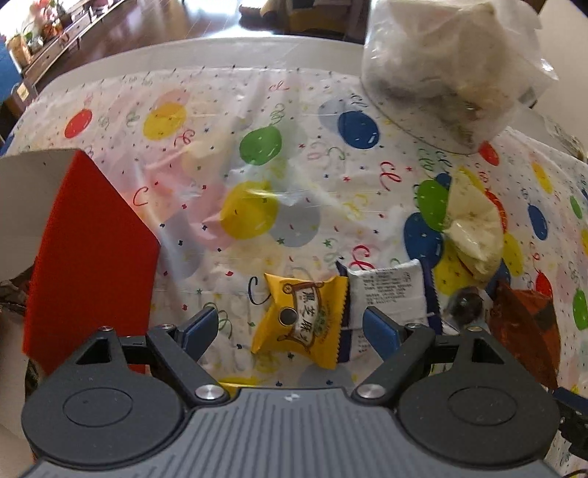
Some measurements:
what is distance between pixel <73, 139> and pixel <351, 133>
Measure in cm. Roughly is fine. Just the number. 30
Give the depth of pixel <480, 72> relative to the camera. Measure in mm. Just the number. 156
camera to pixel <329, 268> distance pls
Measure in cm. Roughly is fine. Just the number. 19
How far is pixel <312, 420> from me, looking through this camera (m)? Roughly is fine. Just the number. 0.05
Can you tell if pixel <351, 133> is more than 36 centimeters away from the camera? no
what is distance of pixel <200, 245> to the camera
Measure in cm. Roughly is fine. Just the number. 19
